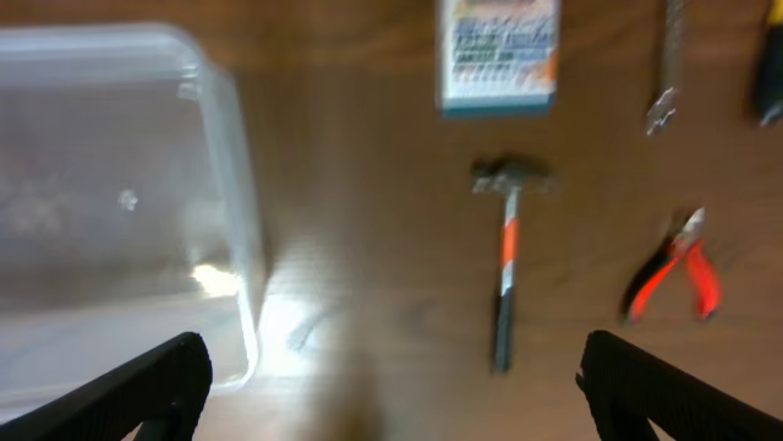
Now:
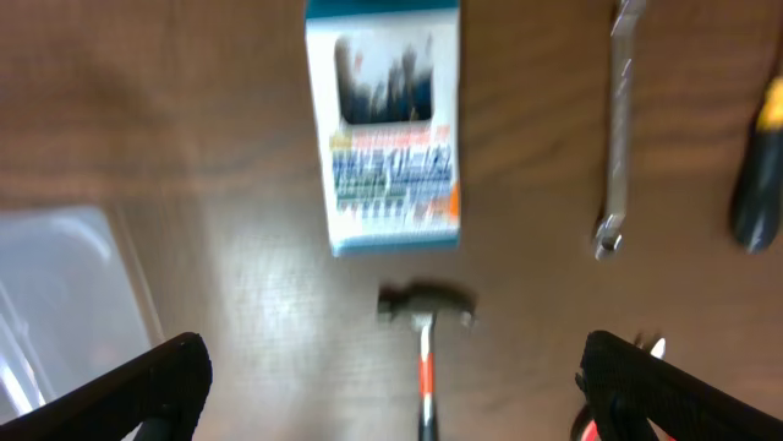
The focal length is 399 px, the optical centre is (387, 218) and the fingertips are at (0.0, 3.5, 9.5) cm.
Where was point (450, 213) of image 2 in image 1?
[548, 78]
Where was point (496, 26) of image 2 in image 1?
out of view
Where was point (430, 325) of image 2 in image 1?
[519, 189]
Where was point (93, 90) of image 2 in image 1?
out of view
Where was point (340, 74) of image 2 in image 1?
out of view
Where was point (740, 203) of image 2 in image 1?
[761, 87]
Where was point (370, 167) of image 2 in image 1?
[485, 33]
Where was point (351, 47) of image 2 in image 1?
out of view
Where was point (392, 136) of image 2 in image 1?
[506, 6]
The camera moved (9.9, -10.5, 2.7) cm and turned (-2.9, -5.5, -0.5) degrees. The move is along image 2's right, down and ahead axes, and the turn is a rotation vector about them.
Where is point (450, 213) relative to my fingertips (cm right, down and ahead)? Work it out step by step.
Same point in image 1: (548, 78)
Lens distortion: small
Corrected for the turn = (548, 78) rotated by (2.9, 5.5, 0.5) degrees = (600, 49)
Disparity in y = 49 - 213 = -164 px
Pixels from centre = 49 - 218 = -169 px
Depth = (focal length · move down - pixels from centre · move ahead) / disparity = (399 · (-10.5) - (-169) · 2.7) / (-164) = (-4189.5 - (-456.3)) / (-164) = -3733.2 / (-164) = 22.8 cm
Right of the camera = (x - centre x) · depth / focal length = (450 - 387) · 22.8 / 399 = 3.6 cm
Down from the camera = (y - centre y) · depth / focal length = (213 - 218) · 22.8 / 399 = -0.3 cm
Offset = (right, down, depth) - fingertips = (3.6, -0.3, 22.8) - (0.0, 3.5, 9.5) = (3.6, -3.8, 13.3) cm
Is that point where the fingertips would close? no
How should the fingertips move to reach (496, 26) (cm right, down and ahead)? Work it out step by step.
Same point in image 1: out of view, so can't triangulate
Depth ≈ 21.5 cm
Right of the camera ≈ 5.9 cm
Down from the camera ≈ -10.5 cm
Offset = (right, down, depth) - fingertips = (5.9, -10.5, 21.5) - (0.0, 3.5, 9.5) = (5.9, -14.0, 12.0) cm
Is that point where the fingertips would close? no
